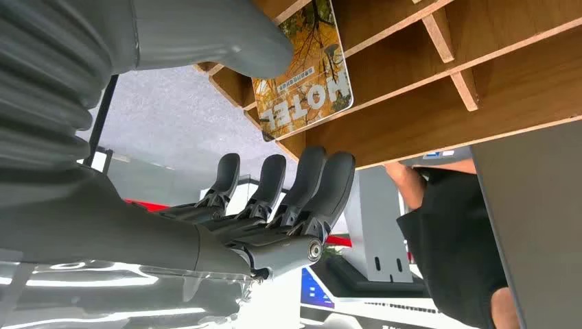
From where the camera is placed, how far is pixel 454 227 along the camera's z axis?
0.679m

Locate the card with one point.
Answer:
(305, 76)

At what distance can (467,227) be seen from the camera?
0.658 m

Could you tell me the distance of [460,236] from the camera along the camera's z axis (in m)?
0.664

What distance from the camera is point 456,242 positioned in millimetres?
667
